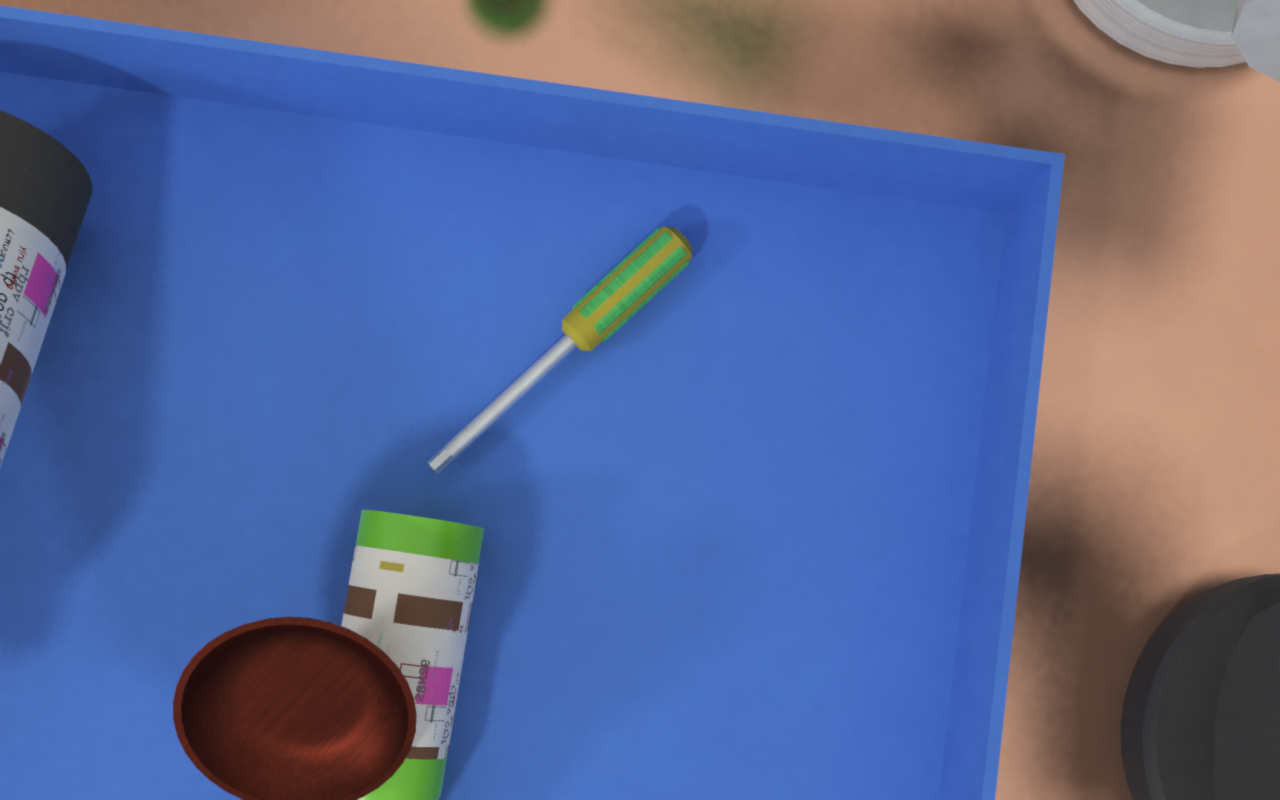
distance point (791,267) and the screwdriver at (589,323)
0.097 m.
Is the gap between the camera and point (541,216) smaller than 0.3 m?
No.
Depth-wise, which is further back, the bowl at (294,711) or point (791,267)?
Point (791,267).
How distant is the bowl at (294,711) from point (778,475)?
0.226 m.
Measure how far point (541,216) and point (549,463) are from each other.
0.112 m.
